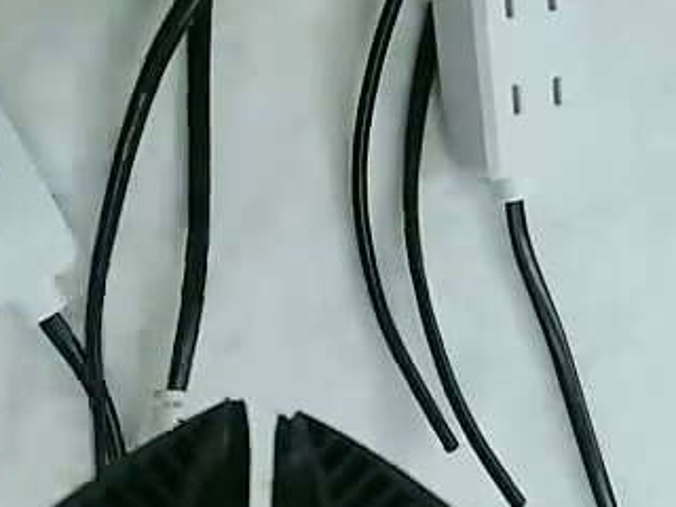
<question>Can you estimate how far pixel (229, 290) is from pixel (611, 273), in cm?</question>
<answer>10.1 centimeters.</answer>
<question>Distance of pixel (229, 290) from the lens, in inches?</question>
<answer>8.9 inches.</answer>
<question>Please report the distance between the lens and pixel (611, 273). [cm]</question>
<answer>25.1 centimeters.</answer>
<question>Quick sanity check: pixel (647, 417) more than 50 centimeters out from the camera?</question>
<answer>Nope.</answer>
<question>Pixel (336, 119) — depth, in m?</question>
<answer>0.230 meters.</answer>
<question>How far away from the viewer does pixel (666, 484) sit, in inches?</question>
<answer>10.2 inches.</answer>
